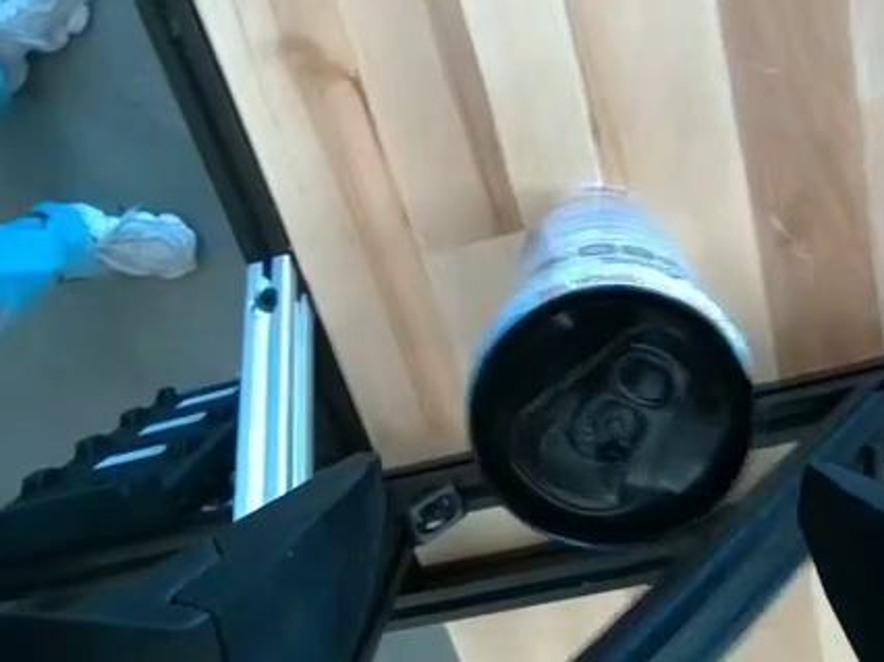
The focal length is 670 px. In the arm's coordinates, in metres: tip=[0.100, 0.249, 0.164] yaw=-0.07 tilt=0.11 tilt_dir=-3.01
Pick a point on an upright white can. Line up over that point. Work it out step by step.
Upright white can: at (613, 393)
Going straight down, the gripper lands at: (612, 430)
Offset right in the picture ≈ 0.000 m
Offset up in the picture ≈ 0.007 m
Picture right, in the arm's axes = (cos(yaw), sin(yaw)) = (cos(-0.07), sin(-0.07)) = (0.998, -0.070)
Picture up, in the arm's axes = (-sin(yaw), cos(yaw)) = (0.070, 0.998)
Move = offset right * picture right + offset up * picture up = 0.000 * (0.998, -0.070) + 0.007 * (0.070, 0.998) = (0.000, 0.007) m
Target = tip + move = (0.100, 0.249) + (0.000, 0.007) = (0.100, 0.256) m
Length of the move = sqrt(0.000^2 + 0.007^2) = 0.007 m
Lined up before the move (within 0.02 m)? 0.007 < 0.02, so yes
